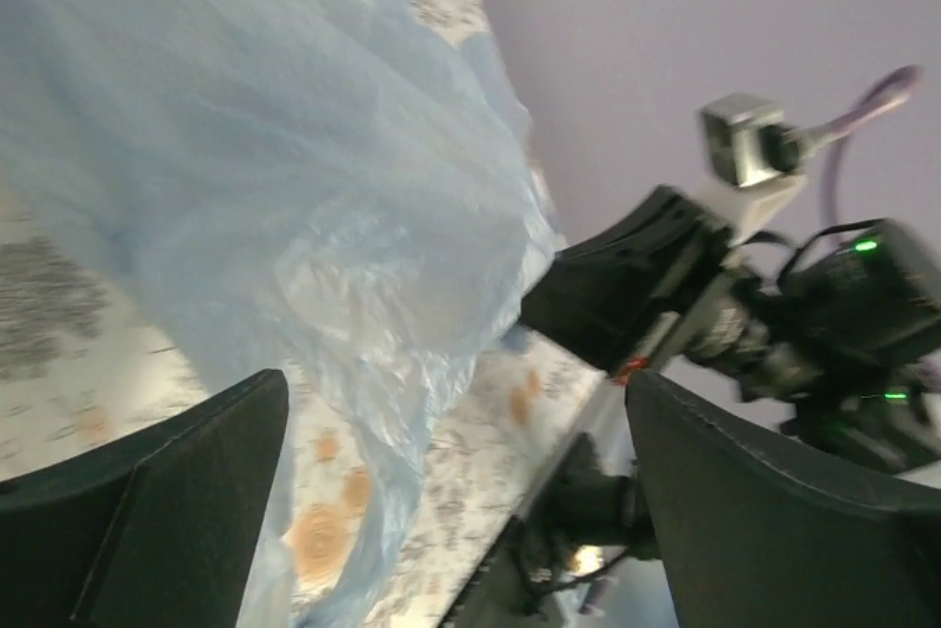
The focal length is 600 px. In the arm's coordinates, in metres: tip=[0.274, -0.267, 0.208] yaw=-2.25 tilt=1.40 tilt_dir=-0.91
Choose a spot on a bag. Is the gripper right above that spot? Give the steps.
Bag: pixel (258, 145)
Where the gripper would land: (95, 452)
Gap right in the image ≈ 0.011 m
Gap up in the image ≈ 0.137 m
Image right, in the arm's axes = (cos(yaw), sin(yaw)) = (cos(-2.25), sin(-2.25)) = (-0.628, -0.778)
Image up, in the arm's axes = (-sin(yaw), cos(yaw)) = (0.778, -0.628)
Move = gap right * image right + gap up * image up = 0.011 * (-0.628, -0.778) + 0.137 * (0.778, -0.628) = (0.100, -0.095) m
New position = tip + move = (0.274, -0.267) + (0.100, -0.095) = (0.374, -0.362) m
Distance to move = sqrt(0.100^2 + (-0.095)^2) = 0.138 m
Lined up (within 0.02 m)? 0.138 >= 0.02, so no
